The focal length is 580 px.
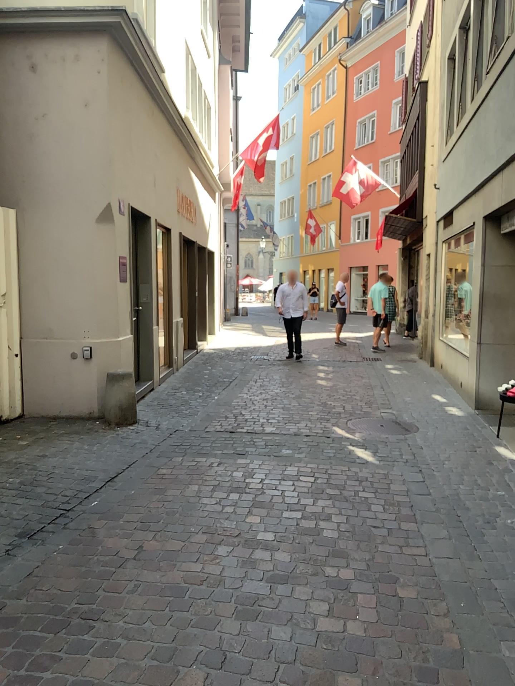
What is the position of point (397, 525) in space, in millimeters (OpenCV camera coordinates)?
(827, 1102, 3441)

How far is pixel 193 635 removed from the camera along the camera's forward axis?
90.7 inches

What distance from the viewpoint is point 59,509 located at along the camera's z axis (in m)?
3.63

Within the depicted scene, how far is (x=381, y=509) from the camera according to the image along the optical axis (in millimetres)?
3684

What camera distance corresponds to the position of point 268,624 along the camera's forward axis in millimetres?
2387

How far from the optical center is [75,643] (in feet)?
7.40

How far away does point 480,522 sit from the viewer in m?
3.51

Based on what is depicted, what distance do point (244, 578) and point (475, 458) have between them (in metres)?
2.75

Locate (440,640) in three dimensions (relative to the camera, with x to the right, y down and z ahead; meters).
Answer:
(0.73, 1.21, 2.33)

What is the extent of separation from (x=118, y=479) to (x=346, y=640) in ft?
7.62

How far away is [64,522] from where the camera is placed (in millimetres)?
3430

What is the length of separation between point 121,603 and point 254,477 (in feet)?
6.00

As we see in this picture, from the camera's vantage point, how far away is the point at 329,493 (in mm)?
3953

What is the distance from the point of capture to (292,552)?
305 cm

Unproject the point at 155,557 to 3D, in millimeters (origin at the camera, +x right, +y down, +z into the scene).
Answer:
(-531, 1116, 2967)
